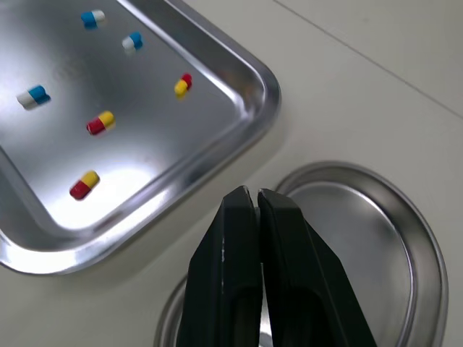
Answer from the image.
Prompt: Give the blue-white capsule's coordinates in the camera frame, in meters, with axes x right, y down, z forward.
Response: (-0.147, -0.060, 0.211)

